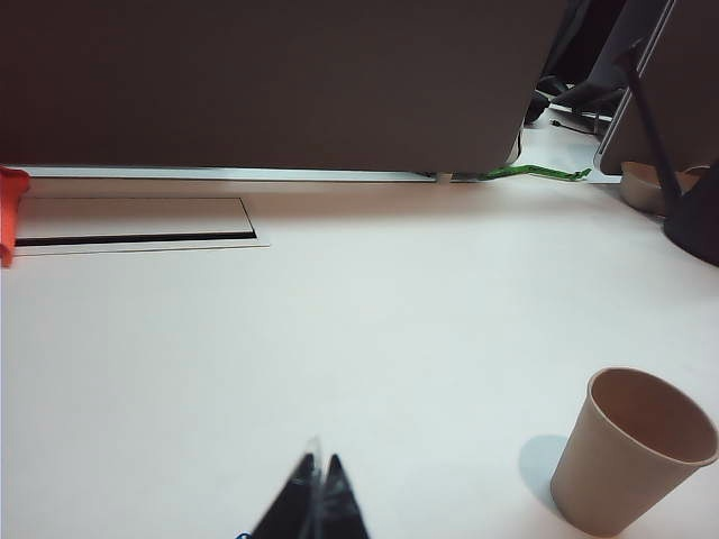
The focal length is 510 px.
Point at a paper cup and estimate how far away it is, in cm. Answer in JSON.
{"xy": [636, 467], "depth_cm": 29.0}
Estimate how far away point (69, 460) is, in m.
0.306
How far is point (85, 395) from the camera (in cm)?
34.7
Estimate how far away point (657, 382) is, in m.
0.334
